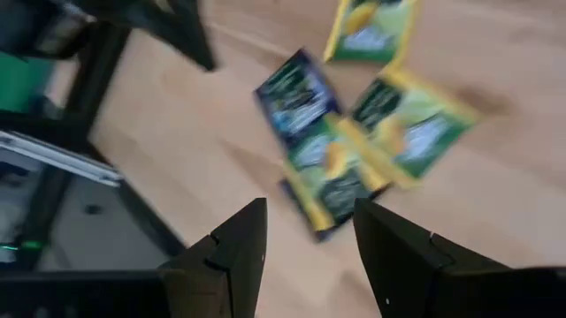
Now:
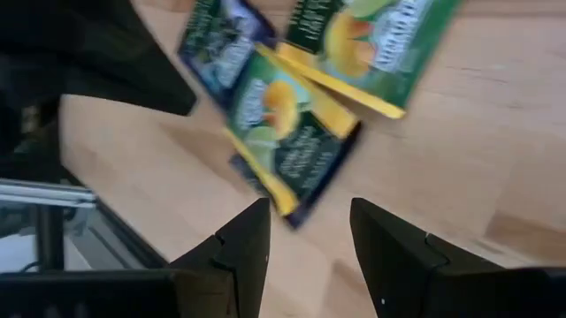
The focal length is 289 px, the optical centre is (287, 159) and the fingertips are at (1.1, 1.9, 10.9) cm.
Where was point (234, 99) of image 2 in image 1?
[299, 143]
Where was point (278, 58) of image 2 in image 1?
[340, 127]
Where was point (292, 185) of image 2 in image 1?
[330, 211]
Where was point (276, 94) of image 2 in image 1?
[332, 150]
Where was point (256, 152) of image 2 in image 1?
[306, 183]
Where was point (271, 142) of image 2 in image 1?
[320, 179]
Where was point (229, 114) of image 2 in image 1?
[291, 151]
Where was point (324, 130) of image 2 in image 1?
[362, 183]
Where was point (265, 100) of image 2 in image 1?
[324, 151]
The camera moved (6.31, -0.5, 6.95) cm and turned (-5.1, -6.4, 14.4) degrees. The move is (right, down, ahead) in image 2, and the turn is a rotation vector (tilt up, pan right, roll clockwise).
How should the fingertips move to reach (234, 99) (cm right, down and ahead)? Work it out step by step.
In image 1: (299, 143)
Lens distortion: small
With the camera's turn undone = (299, 143) rotated by (5.1, 6.4, -14.4) degrees = (324, 110)
Parallax in x = 324 - 234 = 90 px
Pixels from centre = 324 - 287 = 37 px
Depth = (focal length * move right - pixels from centre * move ahead) / parallax = (289 * 6.31 - 37 * 6.95) / 90 = (1823.59 - 257.15) / 90 = 1566.44 / 90 = 17.4 cm
Right of the camera = (x - centre x) * depth / focal length = (234 - 287) * 17.4 / 289 = -3.2 cm
Down from the camera = (y - centre y) * depth / focal length = (99 - 159) * 17.4 / 289 = -3.6 cm
Offset = (right, down, depth) - fingertips = (-3.2, -3.6, 17.4) - (1.1, 1.9, 10.9) = (-4.3, -5.5, 6.5) cm
Between the fingers? no
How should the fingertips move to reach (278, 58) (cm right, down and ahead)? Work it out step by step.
In image 1: (340, 127)
Lens distortion: small
With the camera's turn undone = (340, 127) rotated by (5.1, 6.4, -14.4) degrees = (362, 83)
Parallax in x = 362 - 278 = 84 px
Pixels from centre = 362 - 287 = 75 px
Depth = (focal length * move right - pixels from centre * move ahead) / parallax = (289 * 6.31 - 75 * 6.95) / 84 = (1823.59 - 521.25) / 84 = 1302.34 / 84 = 15.5 cm
Right of the camera = (x - centre x) * depth / focal length = (278 - 287) * 15.5 / 289 = -0.5 cm
Down from the camera = (y - centre y) * depth / focal length = (58 - 159) * 15.5 / 289 = -5.4 cm
Offset = (right, down, depth) - fingertips = (-0.5, -5.4, 15.5) - (1.1, 1.9, 10.9) = (-1.6, -7.3, 4.6) cm
Between the fingers? no
